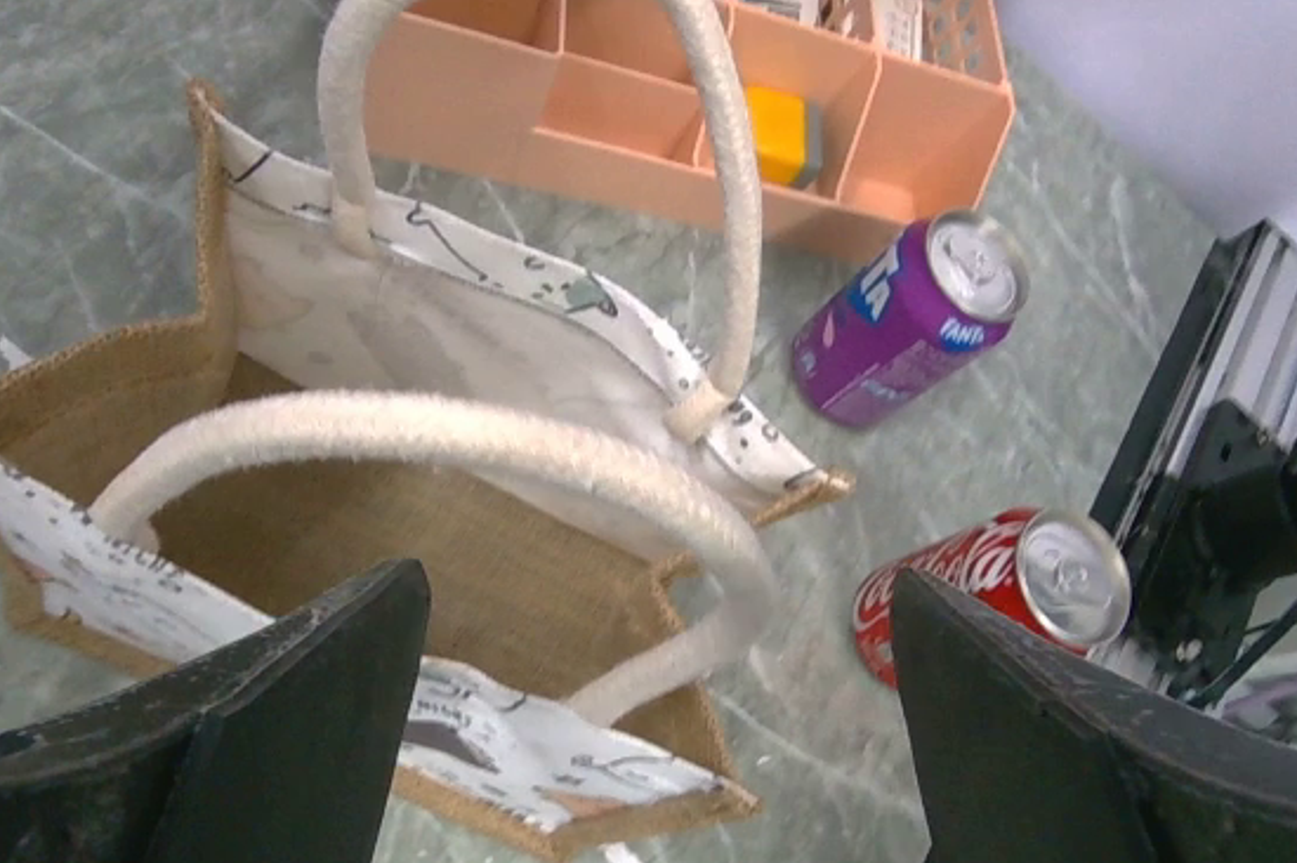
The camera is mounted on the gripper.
<question>Would you say the purple can @ x=937, y=300 is wider than 10 centimetres? Return a boolean.</question>
<answer>False</answer>
<question>How far away does the bag @ x=550, y=583 sit from the point where this was shot? Report lengths in centimeters.</question>
<answer>39.2</answer>
<question>The purple can @ x=937, y=300 is how far from the camera? Report lengths in centimeters.</question>
<answer>38.2</answer>
<question>Looking at this picture, how long is the purple can @ x=937, y=300? Report lengths in centimeters.</question>
<answer>11.7</answer>
<question>The bag @ x=550, y=583 and the red can @ x=1048, y=569: distance? Report lengths in centimeters.</question>
<answer>19.9</answer>
